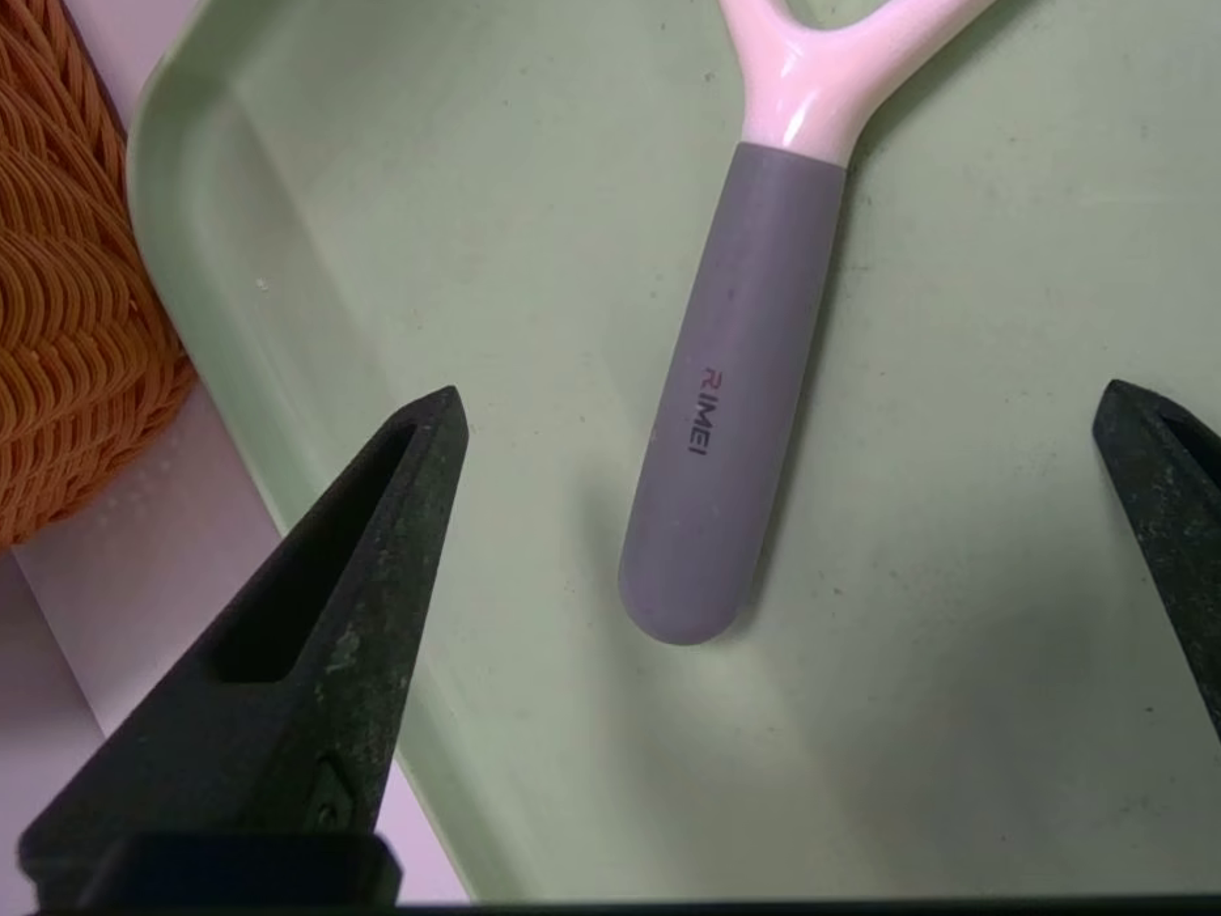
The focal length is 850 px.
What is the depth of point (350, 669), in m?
0.079
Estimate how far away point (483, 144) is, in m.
0.164
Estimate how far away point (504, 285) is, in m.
0.169
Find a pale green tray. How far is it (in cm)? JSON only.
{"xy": [1207, 191], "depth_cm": 11.3}
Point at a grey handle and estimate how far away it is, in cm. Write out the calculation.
Position in the image: (700, 512)
Edge pixels: (669, 641), (790, 153)
Apparent size = sqrt((790 - 669)**2 + (641 - 153)**2) = 503 px
Actual size ~ 8.1 cm
Distance = focal length * actual size / apparent size = 850 * 8.1 / 503 = 13.7 cm
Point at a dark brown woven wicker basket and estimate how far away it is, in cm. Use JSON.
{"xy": [37, 370], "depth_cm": 16.6}
